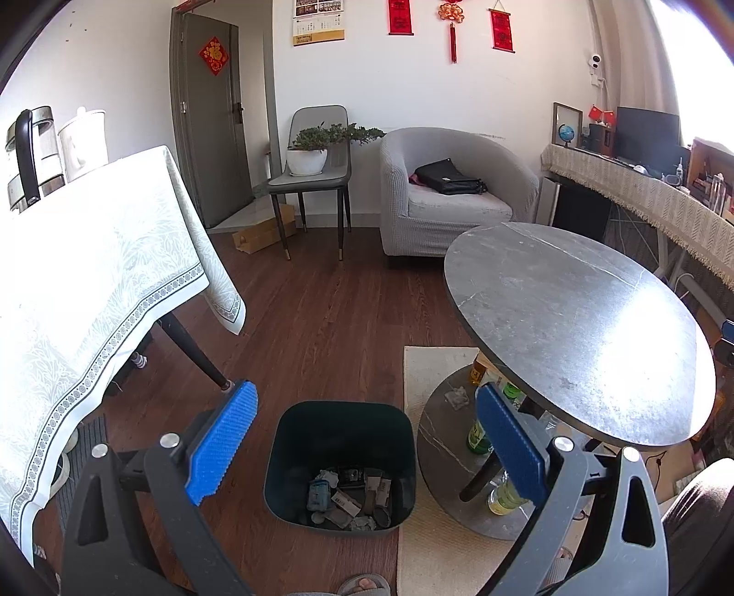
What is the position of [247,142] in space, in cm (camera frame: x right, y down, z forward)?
(-118.9, -162.9, 233.7)

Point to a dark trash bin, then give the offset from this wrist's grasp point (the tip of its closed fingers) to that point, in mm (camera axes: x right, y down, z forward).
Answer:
[341,463], offset (-55, 344, 459)

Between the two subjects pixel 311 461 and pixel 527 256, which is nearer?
pixel 527 256

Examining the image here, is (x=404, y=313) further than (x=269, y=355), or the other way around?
(x=404, y=313)

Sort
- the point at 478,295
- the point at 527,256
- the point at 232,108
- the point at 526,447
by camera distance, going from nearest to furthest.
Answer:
the point at 526,447 → the point at 478,295 → the point at 527,256 → the point at 232,108

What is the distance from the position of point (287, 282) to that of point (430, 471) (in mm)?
1070

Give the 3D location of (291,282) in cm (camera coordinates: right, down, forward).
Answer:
(-35.2, -10.3, 131.7)

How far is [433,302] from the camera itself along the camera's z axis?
114.2 cm

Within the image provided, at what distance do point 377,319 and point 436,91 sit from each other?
137.3 cm

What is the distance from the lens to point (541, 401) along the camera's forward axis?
0.183 meters

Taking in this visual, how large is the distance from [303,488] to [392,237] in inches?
40.06

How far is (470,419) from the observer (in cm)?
56.6

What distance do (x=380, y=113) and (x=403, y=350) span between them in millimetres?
1365

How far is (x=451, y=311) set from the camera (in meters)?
1.097

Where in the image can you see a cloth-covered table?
[92,284]

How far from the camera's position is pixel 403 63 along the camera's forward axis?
1.184 metres

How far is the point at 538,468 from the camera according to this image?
60 mm

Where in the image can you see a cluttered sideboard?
(651, 196)

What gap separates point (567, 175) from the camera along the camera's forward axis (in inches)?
46.67

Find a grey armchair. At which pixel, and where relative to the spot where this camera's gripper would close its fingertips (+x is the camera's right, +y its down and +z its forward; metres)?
[458, 208], offset (0.397, -0.436, 0.962)

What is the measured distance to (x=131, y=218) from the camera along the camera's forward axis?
31.4cm

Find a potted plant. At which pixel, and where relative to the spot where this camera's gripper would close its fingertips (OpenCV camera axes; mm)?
(312, 155), offset (-263, -779, 1130)

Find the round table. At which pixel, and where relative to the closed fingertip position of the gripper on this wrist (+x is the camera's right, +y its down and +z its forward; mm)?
(573, 330), offset (219, -6, 106)
